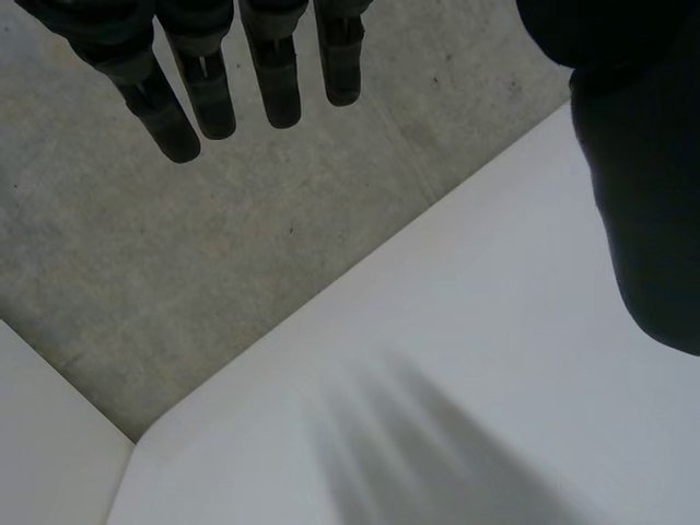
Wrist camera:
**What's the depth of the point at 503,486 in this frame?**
Somewhere near 202 millimetres.

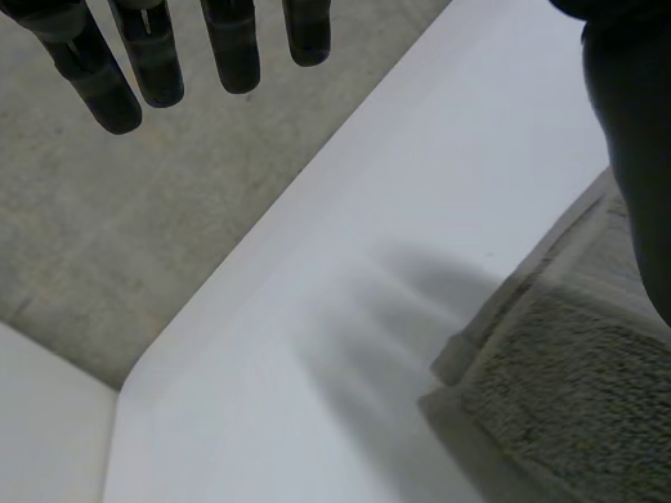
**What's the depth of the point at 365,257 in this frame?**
Somewhere near 331 millimetres.

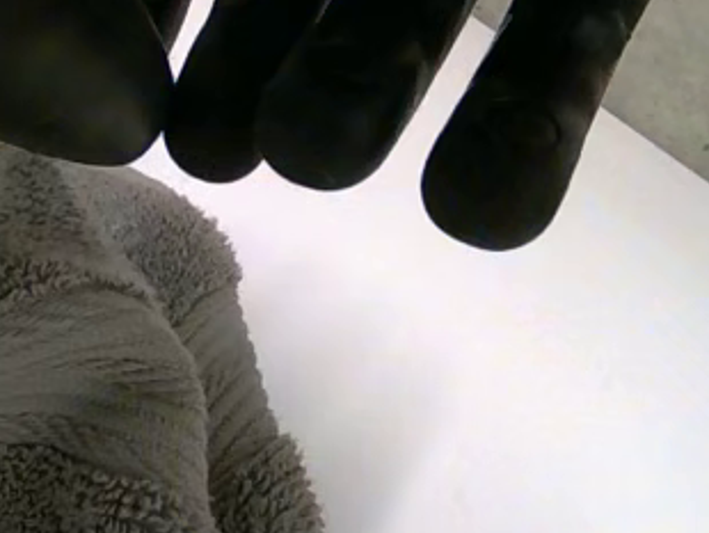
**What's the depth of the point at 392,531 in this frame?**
Somewhere near 327 millimetres.

